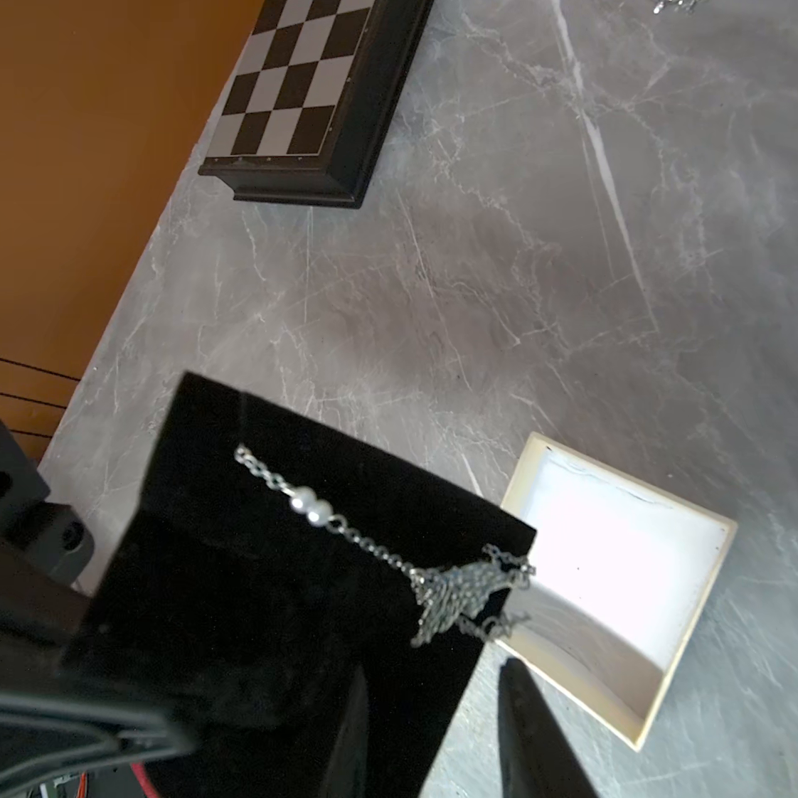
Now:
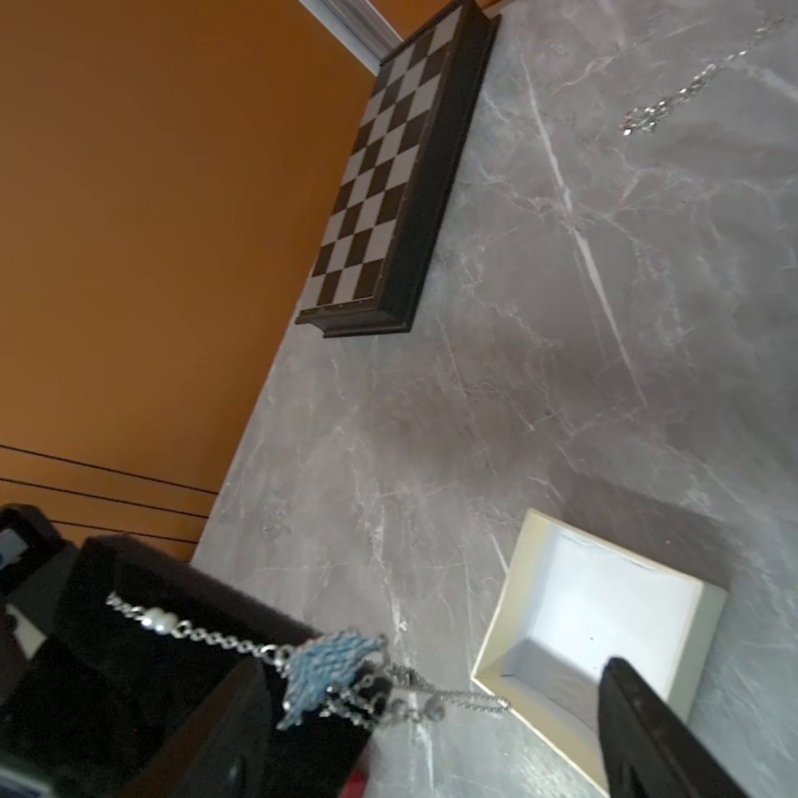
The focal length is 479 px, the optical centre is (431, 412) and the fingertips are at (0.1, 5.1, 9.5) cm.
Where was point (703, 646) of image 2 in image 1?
[711, 582]
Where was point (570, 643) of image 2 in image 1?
[553, 575]
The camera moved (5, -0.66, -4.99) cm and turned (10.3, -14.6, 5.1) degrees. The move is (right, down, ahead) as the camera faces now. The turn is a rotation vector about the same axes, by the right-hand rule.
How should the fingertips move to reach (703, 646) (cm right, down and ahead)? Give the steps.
Same point in image 1: (711, 582)
Lens distortion: small
Corrected for the turn = (711, 582) rotated by (-10.3, 14.6, -5.1) degrees = (975, 701)
Shift in x = 975 - 703 = 272 px
Pixels from centre = 975 - 431 = 544 px
Depth = (focal length * move right - pixels from centre * move ahead) / shift = (479 * 5 - 544 * (-4.99)) / 272 = (2395 - (-2714.56)) / 272 = 5109.56 / 272 = 18.8 cm
Right of the camera ≈ 10.7 cm
Down from the camera ≈ 8.6 cm
Offset = (right, down, depth) - fingertips = (10.7, 8.6, 18.8) - (0.1, 5.1, 9.5) = (10.6, 3.5, 9.3) cm
Between the fingers? no
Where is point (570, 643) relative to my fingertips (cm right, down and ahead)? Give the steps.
Same point in image 1: (553, 575)
Lens distortion: small
Corrected for the turn = (553, 575) rotated by (-10.3, 14.6, -5.1) degrees = (736, 685)
Shift in x = 736 - 570 = 166 px
Pixels from centre = 736 - 431 = 305 px
Depth = (focal length * move right - pixels from centre * move ahead) / shift = (479 * 5 - 305 * (-4.99)) / 166 = (2395 - (-1521.95)) / 166 = 3916.95 / 166 = 23.6 cm
Right of the camera ≈ 6.9 cm
Down from the camera ≈ 10.6 cm
Offset = (right, down, depth) - fingertips = (6.9, 10.6, 23.6) - (0.1, 5.1, 9.5) = (6.8, 5.5, 14.1) cm
Between the fingers? no
